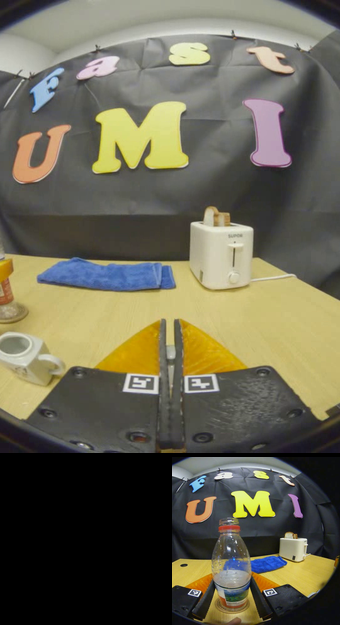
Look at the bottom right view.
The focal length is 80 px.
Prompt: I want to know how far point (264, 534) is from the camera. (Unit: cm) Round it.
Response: 53

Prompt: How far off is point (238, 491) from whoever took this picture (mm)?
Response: 481

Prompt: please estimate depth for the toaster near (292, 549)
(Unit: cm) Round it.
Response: 42

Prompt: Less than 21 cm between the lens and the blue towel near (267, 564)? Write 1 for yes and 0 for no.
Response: 0

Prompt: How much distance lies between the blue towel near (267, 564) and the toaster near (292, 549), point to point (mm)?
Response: 199

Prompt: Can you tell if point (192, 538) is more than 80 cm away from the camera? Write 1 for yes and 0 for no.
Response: 0

